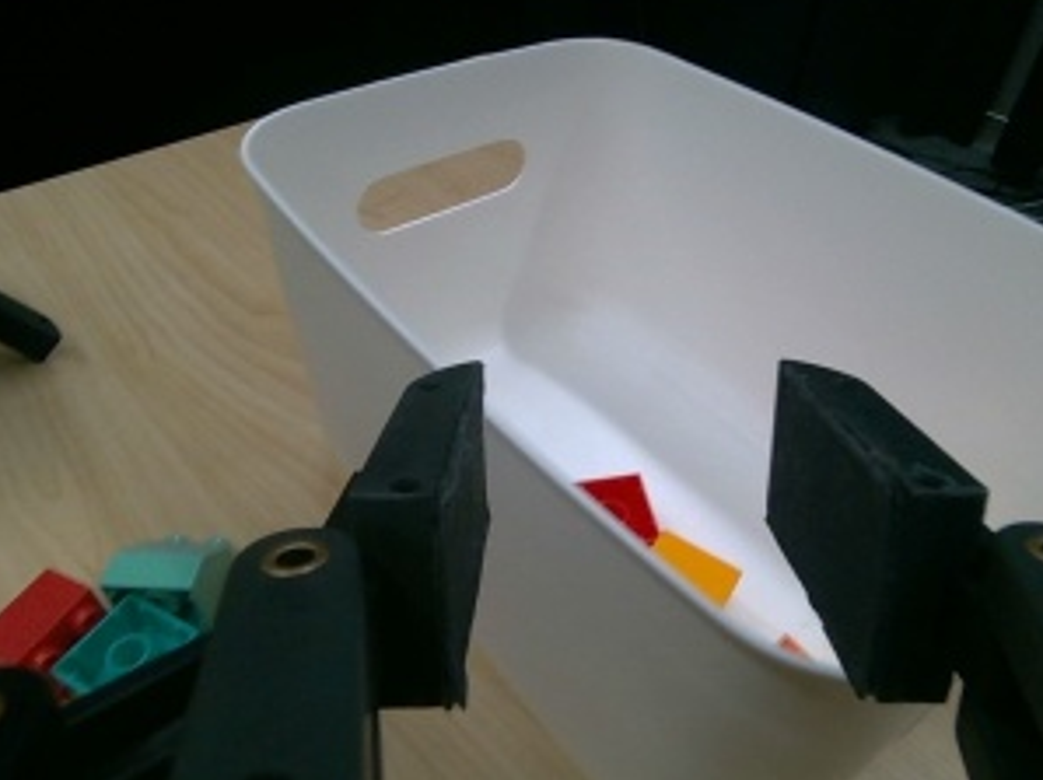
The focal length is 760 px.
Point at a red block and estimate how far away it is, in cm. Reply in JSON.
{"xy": [54, 610], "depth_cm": 24.5}
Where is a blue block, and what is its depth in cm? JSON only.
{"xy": [138, 634], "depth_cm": 25.2}
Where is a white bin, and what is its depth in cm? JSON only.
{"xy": [708, 239], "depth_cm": 33.4}
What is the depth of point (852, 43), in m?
1.675
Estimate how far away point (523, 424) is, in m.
0.355
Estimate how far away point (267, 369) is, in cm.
37.6
